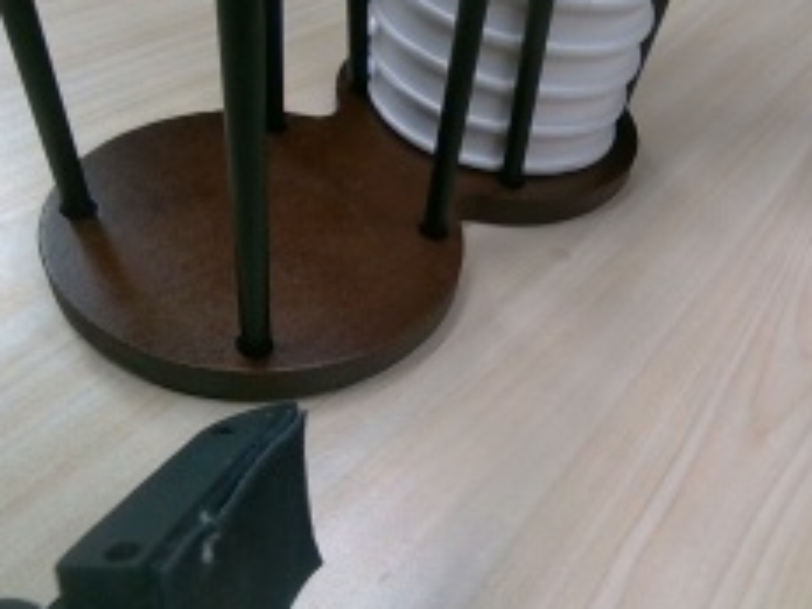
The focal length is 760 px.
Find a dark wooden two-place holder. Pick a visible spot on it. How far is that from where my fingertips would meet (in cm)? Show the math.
Where the fingertips would meet: at (586, 446), depth ≈ 11.4 cm
Dark wooden two-place holder: at (257, 246), depth ≈ 14.9 cm
Forward = object depth − fingertip depth = 14.9 − 11.4 = 3.5 cm
Right of the fingertips ≈ -6.2 cm
Down from the fingertips ≈ -3.7 cm
Straight-line distance = √(forward² + right² + down²) = √(3.5² + (-6.2)² + (-3.7)²) = 8.0 cm
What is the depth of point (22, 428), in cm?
16.5
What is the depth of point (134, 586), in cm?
6.5
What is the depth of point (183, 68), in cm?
26.1
